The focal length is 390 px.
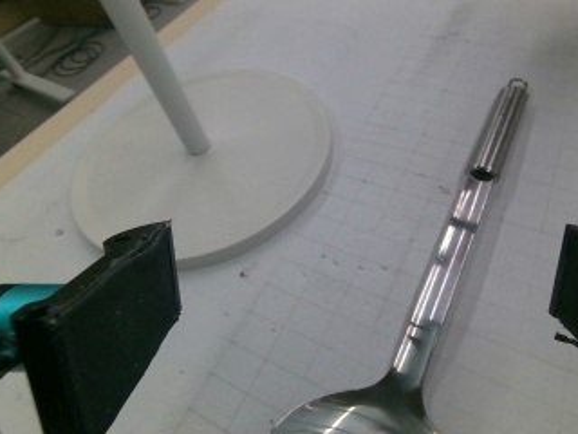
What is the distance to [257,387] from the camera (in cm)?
21.0

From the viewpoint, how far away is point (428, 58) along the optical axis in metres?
0.35

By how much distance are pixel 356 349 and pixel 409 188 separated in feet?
0.39

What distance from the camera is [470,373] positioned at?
191mm

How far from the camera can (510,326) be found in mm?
199

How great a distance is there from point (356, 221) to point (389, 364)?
3.73 inches

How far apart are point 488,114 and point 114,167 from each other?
299 millimetres

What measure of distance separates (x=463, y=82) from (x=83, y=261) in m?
0.33

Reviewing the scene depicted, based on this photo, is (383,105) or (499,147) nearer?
(499,147)

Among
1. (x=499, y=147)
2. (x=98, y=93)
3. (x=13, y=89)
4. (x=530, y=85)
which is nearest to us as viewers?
(x=499, y=147)

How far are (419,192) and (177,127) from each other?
0.590 ft

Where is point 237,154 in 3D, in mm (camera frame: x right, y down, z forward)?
(-39, -48, 306)

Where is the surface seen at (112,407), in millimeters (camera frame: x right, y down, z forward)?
(-29, 32, 68)

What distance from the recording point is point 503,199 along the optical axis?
24.7 cm

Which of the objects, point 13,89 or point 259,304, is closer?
point 259,304

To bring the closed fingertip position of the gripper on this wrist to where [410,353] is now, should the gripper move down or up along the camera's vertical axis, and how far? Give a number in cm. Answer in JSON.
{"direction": "down", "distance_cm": 6.5}

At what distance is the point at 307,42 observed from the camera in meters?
0.41

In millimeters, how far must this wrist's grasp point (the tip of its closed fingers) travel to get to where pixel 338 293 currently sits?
127

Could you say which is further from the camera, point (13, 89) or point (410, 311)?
point (13, 89)

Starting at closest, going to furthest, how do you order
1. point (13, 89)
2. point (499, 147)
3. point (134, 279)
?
point (134, 279), point (499, 147), point (13, 89)

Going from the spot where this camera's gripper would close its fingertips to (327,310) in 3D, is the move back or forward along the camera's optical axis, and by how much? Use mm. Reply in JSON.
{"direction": "forward", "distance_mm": 115}

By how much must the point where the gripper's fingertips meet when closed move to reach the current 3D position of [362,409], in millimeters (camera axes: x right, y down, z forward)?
(16, 87, 77)

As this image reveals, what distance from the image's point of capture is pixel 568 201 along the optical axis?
236 millimetres

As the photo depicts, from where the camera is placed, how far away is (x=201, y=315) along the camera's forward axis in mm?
243

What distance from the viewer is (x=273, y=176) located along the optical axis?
0.935 feet

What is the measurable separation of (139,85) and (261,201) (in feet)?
0.75

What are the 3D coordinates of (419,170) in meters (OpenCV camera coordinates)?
(0.095, -0.033, 0.275)
